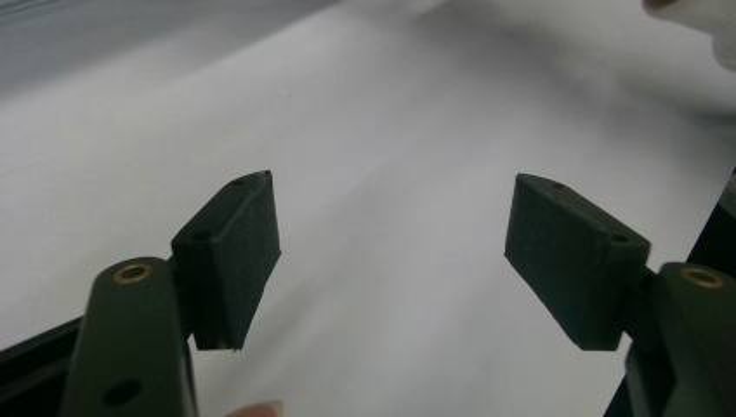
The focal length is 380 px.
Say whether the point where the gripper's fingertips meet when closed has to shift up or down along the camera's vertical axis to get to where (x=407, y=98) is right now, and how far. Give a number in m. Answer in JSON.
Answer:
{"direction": "up", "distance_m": 0.056}

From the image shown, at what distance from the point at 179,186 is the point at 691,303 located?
0.539 ft

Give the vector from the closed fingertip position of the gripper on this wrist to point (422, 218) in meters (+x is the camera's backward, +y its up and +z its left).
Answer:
(-0.068, -0.009, -0.021)

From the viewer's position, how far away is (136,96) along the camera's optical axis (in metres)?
0.170

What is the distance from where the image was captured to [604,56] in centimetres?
27.0

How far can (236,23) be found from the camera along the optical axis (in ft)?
0.666

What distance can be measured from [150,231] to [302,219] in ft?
0.194

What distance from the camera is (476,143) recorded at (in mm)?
204

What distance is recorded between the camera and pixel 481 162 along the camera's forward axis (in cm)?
19.9

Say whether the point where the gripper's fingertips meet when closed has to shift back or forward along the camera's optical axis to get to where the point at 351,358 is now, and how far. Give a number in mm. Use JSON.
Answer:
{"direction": "forward", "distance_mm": 33}

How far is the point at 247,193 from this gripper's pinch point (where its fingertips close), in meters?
0.038

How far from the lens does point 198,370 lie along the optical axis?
0.127 metres

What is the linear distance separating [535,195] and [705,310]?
41 millimetres

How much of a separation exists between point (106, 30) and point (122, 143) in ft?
0.222

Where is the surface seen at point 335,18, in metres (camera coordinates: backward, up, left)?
(-0.222, 0.113, 0.019)

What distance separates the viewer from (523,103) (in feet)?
0.745

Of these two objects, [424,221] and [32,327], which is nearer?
[32,327]

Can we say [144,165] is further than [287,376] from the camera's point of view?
Yes

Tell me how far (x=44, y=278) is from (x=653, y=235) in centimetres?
28.0

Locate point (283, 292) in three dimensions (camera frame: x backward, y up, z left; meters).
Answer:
(-0.146, -0.032, 0.033)

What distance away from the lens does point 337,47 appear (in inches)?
8.35

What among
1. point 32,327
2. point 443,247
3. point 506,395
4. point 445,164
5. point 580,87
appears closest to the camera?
point 32,327

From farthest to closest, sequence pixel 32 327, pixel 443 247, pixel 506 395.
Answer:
pixel 443 247, pixel 506 395, pixel 32 327

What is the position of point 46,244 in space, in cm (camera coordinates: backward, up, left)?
(-13.5, -1.3, 11.7)

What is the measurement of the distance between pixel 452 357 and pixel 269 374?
2.76 inches

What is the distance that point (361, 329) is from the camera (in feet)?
0.480

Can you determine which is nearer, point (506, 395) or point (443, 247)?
point (506, 395)
